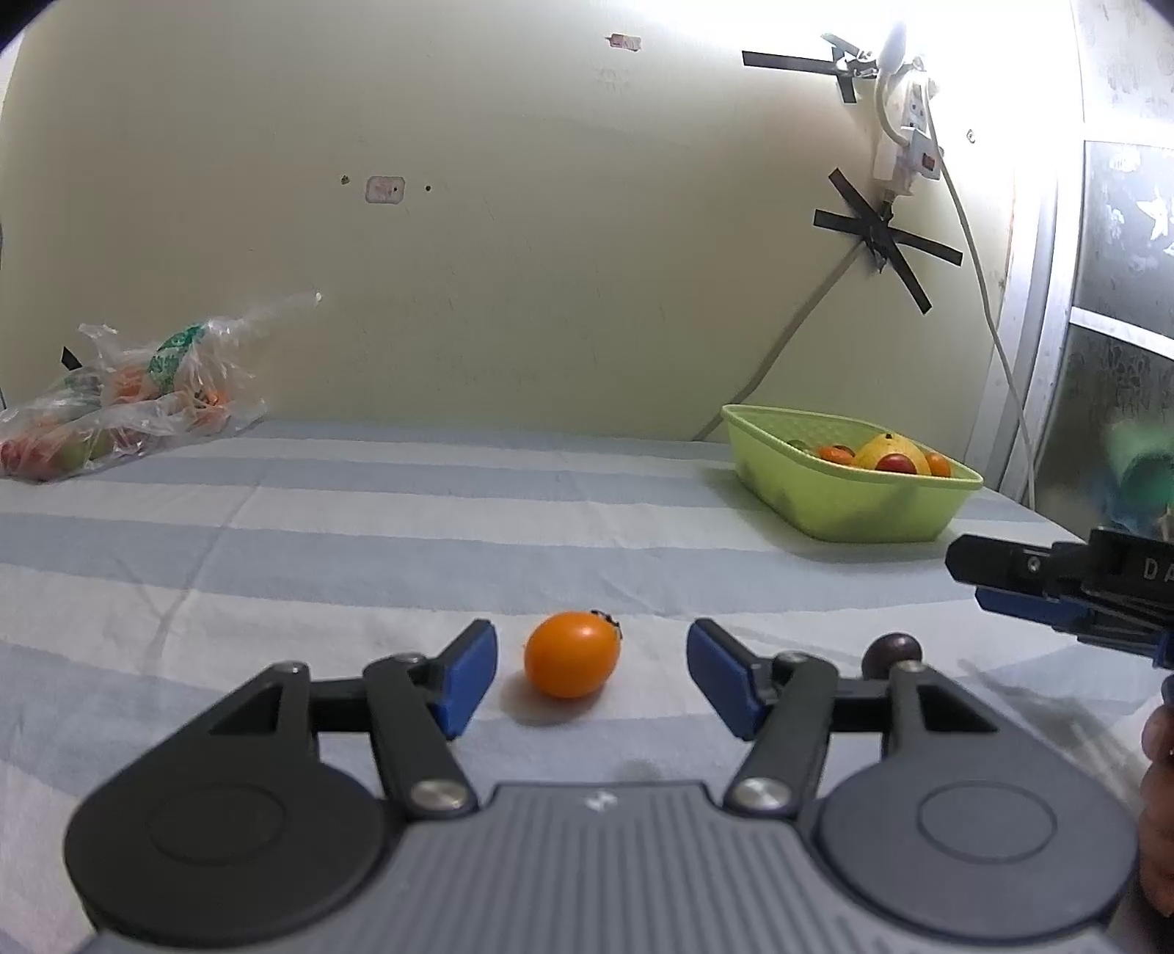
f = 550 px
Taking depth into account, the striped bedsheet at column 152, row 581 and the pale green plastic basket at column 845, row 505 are 0.383 m apart.
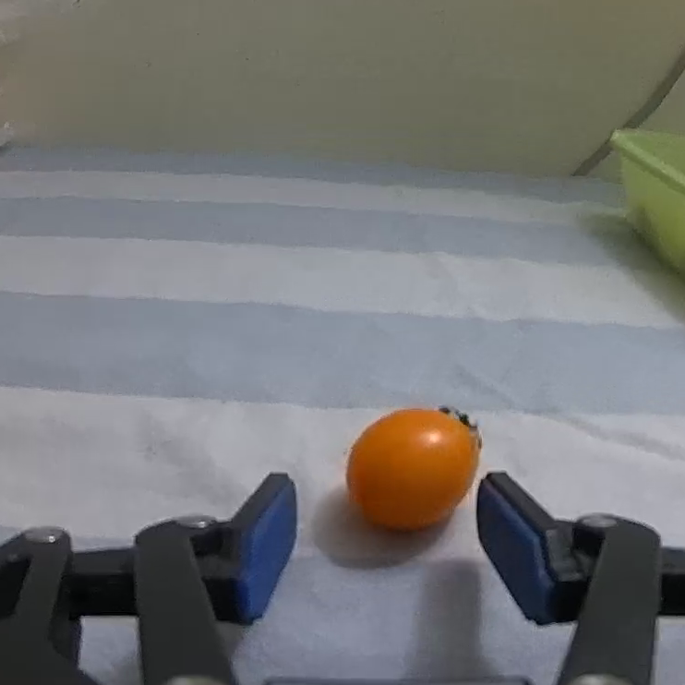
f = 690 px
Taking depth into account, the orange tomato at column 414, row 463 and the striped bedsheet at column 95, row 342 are 0.133 m apart.
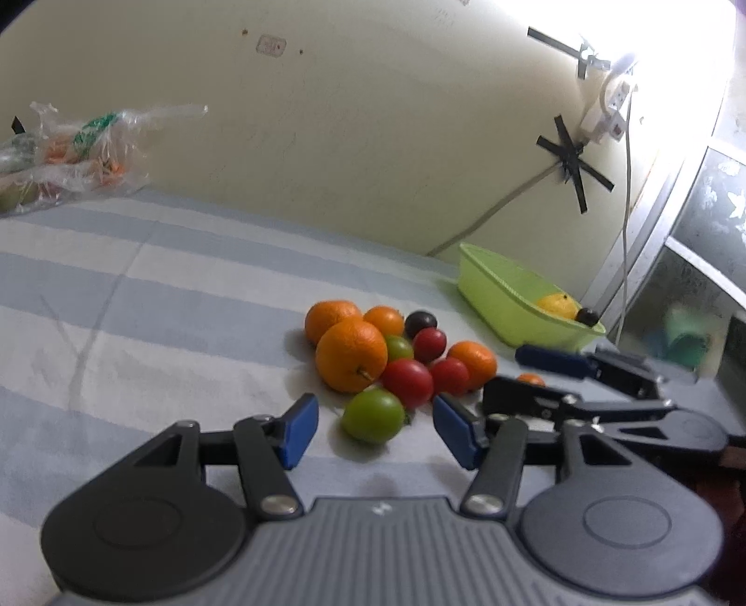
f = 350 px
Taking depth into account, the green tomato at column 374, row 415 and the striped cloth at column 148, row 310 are 0.155 m apart.
